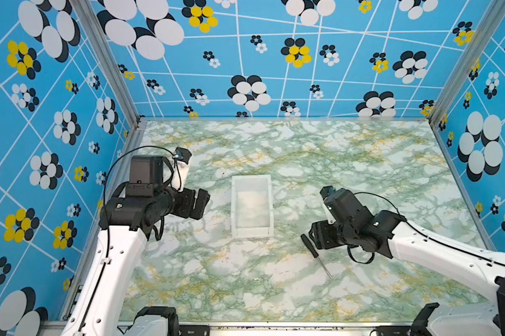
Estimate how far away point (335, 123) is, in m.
1.22
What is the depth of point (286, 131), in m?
1.20
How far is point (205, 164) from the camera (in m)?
1.10
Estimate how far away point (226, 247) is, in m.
0.91
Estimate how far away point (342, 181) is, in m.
1.05
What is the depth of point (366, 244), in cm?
61.1
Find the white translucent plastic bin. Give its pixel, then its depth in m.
(252, 207), 0.982 m
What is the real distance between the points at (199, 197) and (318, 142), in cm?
58.2
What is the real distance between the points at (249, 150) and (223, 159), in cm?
10.2
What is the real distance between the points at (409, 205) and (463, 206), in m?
0.16
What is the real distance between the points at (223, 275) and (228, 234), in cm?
11.5
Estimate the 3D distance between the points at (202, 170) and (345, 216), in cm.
56.8
